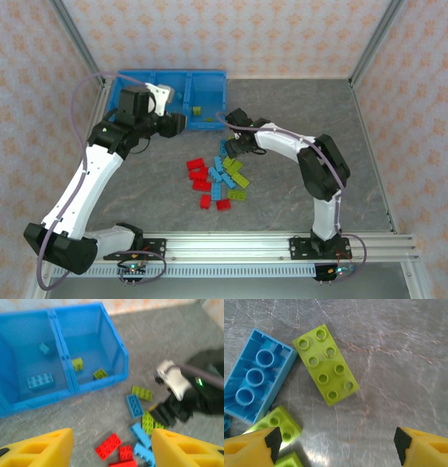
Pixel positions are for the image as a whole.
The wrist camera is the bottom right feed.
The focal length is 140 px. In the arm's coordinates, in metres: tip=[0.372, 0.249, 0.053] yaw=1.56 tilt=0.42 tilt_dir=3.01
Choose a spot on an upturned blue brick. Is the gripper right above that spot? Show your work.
Upturned blue brick: pixel (257, 383)
Going straight down, the gripper lands at: (335, 417)
Offset right in the picture ≈ -0.060 m
Offset up in the picture ≈ 0.033 m
Picture right, in the arm's axes = (cos(yaw), sin(yaw)) = (cos(1.56), sin(1.56)) = (0.011, 1.000)
Picture up, in the arm's axes = (-sin(yaw), cos(yaw)) = (-1.000, 0.011)
Move = offset right × picture right + offset up × picture up = -0.060 × (0.011, 1.000) + 0.033 × (-1.000, 0.011) = (-0.034, -0.060) m
Goal = tip + move = (0.372, 0.249) + (-0.034, -0.060) = (0.338, 0.189) m
Distance to move = √((-0.034)² + (-0.060)²) = 0.069 m
Lined up (within 0.02 m)? 0.069 ≥ 0.02, so no
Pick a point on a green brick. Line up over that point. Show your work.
Green brick: pixel (325, 369)
Going straight down, the gripper lands at: (335, 417)
Offset right in the picture ≈ -0.008 m
Offset up in the picture ≈ 0.045 m
Picture right, in the arm's axes = (cos(yaw), sin(yaw)) = (cos(1.56), sin(1.56)) = (0.011, 1.000)
Picture up, in the arm's axes = (-sin(yaw), cos(yaw)) = (-1.000, 0.011)
Move = offset right × picture right + offset up × picture up = -0.008 × (0.011, 1.000) + 0.045 × (-1.000, 0.011) = (-0.045, -0.008) m
Goal = tip + move = (0.372, 0.249) + (-0.045, -0.008) = (0.327, 0.241) m
Distance to move = √((-0.045)² + (-0.008)²) = 0.046 m
Lined up already (within 0.02 m)? 0.046 ≥ 0.02, so no
